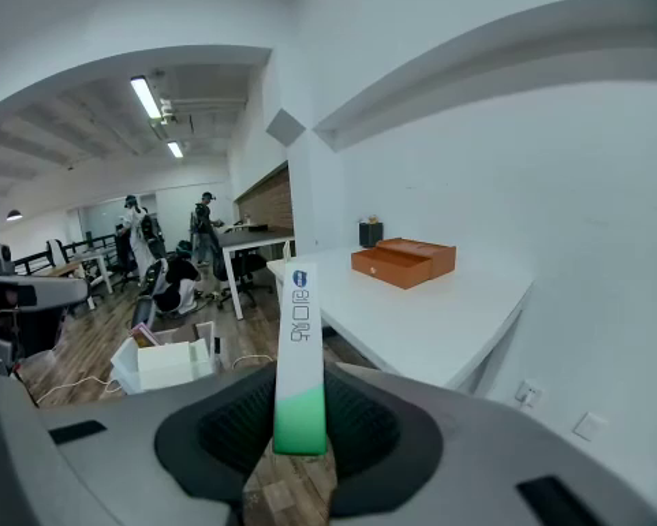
> What depth would a depth sensor at the camera report for the spot at [338, 178] (millimeters)?
1404 mm
> Depth to the spot at [301, 232], please. [millimeters]
1669 mm
> What depth does the camera see the spot at [417, 215] at (millimeters)?
930 mm
> Which is the more distant of the spot at [384, 234] and the spot at [402, 361]?
the spot at [384, 234]
> Which is nearer to us in this shot, the spot at [231, 402] or the spot at [478, 197]?
the spot at [231, 402]
